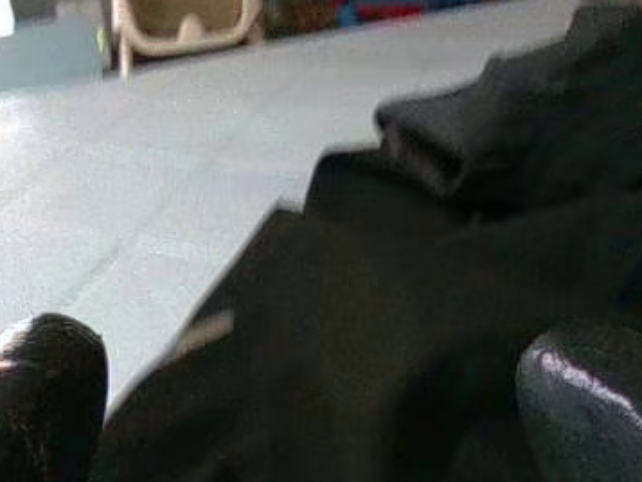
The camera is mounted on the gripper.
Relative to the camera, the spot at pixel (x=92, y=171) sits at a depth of 48 cm.
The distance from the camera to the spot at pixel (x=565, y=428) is 9 cm.
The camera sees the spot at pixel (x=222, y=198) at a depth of 42 cm.
